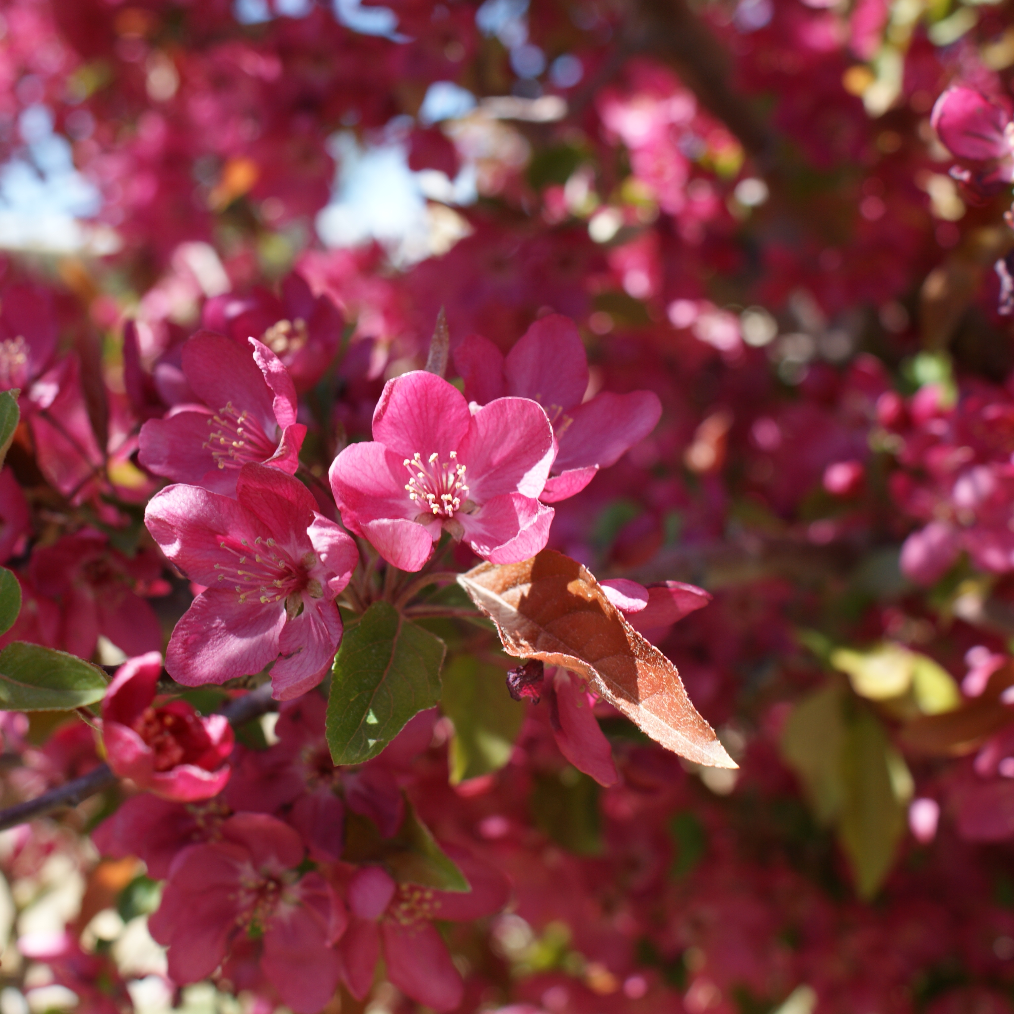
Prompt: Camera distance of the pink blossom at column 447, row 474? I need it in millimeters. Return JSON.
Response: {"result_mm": 192}

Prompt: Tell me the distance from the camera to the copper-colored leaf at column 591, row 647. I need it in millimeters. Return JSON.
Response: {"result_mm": 175}

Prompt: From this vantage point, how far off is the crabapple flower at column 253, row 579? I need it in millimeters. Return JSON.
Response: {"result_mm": 193}

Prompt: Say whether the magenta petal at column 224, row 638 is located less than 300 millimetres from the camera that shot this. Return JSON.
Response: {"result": true}

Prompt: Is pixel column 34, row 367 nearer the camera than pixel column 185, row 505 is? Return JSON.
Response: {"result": false}

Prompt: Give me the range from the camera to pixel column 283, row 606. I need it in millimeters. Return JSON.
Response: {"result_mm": 195}

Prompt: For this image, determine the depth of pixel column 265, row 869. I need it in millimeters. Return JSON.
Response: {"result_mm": 219}

